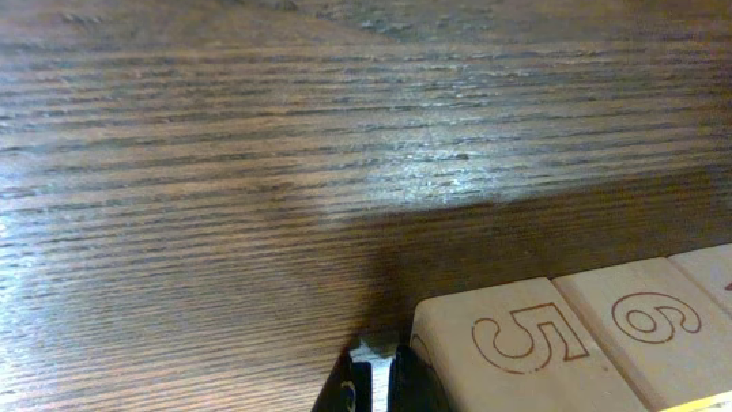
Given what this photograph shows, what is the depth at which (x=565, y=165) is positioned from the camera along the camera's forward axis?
0.244 feet

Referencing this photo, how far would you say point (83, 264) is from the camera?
6.2 cm

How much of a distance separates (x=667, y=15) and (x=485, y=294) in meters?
0.05

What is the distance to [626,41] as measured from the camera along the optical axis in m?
0.06

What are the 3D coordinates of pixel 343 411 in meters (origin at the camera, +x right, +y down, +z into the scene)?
(-0.004, 0.034, 0.071)

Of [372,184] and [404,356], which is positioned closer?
[372,184]

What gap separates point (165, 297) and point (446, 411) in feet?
0.17

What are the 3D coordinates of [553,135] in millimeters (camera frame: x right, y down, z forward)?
(29, -11, 70)

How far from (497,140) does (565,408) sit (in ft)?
0.15

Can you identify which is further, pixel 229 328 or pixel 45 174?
pixel 229 328

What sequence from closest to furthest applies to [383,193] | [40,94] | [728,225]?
[40,94] < [383,193] < [728,225]

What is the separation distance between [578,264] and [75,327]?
0.312 ft

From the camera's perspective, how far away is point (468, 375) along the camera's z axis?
7.4cm

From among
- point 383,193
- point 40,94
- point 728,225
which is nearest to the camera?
point 40,94

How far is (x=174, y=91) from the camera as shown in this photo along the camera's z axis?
5.1 cm

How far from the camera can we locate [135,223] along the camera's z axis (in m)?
0.06

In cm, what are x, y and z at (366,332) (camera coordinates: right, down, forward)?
(0.0, 2.6, 8.9)

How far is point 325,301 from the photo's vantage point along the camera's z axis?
80 mm

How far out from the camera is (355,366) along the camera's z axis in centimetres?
8.9

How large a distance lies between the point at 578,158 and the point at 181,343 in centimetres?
7.6

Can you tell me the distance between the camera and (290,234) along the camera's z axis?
0.224 ft

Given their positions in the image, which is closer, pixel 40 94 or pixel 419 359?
pixel 40 94

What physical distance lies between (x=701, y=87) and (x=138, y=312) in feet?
0.32
